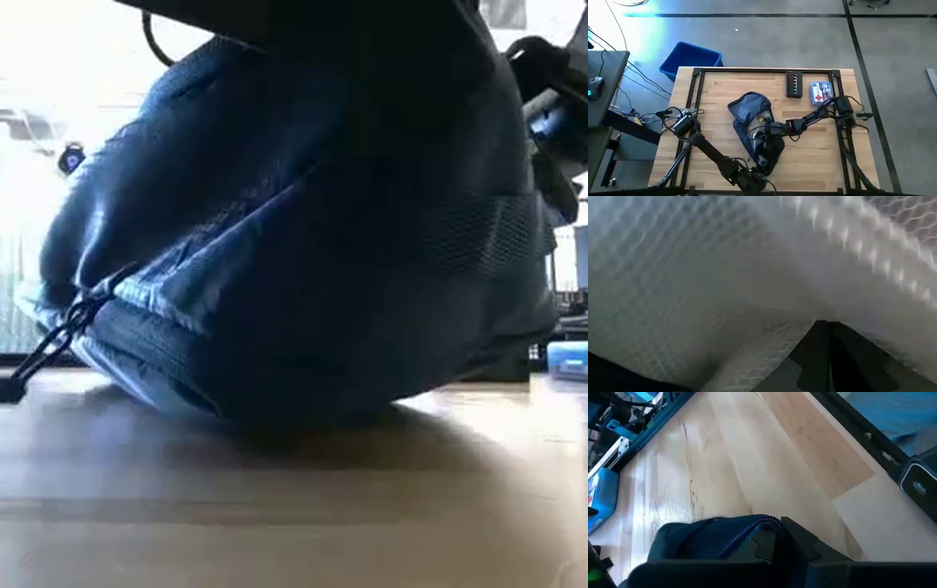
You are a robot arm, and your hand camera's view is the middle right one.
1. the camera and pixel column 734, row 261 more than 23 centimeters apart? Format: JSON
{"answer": false}
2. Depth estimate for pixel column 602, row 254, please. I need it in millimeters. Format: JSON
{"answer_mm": 119}
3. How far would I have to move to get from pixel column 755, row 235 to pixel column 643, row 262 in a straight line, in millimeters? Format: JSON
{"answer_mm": 50}
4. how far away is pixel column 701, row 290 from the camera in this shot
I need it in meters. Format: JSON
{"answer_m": 0.122}
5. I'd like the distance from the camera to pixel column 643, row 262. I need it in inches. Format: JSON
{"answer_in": 4.7}
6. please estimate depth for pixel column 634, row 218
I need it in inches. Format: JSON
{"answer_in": 4.3}
